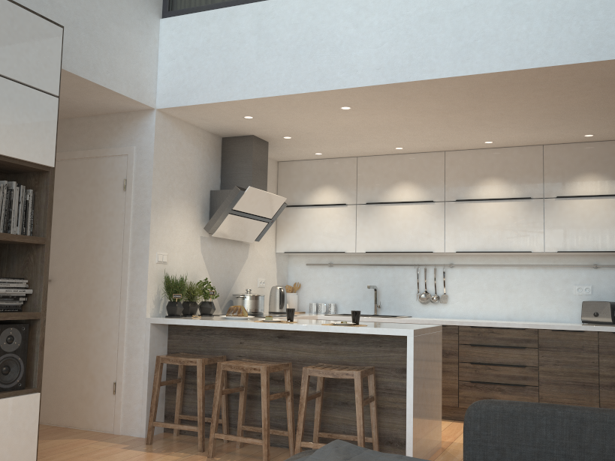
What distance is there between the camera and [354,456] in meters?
2.50

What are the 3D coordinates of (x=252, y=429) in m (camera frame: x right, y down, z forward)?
(-0.37, 1.33, 4.45)

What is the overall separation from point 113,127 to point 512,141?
3317 mm

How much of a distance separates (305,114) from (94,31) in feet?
5.23

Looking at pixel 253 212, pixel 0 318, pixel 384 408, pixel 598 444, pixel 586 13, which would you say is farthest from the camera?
pixel 253 212

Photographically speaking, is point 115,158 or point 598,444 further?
point 115,158

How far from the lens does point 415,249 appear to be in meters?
6.21

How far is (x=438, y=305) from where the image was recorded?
6.39m

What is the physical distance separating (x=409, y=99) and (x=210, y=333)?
2190 millimetres

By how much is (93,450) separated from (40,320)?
128cm

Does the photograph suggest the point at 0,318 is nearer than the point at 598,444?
No

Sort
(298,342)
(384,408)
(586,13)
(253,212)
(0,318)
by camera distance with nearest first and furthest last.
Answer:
(0,318) → (586,13) → (384,408) → (298,342) → (253,212)

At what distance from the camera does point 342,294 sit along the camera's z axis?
6.79 meters

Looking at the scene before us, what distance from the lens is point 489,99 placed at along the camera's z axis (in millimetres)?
4537

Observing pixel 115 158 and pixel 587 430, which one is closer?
pixel 587 430

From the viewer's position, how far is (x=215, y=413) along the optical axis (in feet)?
13.9

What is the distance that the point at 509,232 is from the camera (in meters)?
5.88

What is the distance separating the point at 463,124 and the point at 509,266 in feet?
5.27

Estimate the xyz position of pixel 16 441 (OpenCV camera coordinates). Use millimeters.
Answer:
(-1449, 1053, 3310)

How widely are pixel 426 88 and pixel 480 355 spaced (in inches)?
96.7

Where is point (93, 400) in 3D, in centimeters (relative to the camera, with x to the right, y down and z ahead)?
(-159, 127, 494)

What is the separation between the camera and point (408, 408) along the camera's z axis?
400 cm

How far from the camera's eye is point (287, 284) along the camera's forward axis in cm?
704
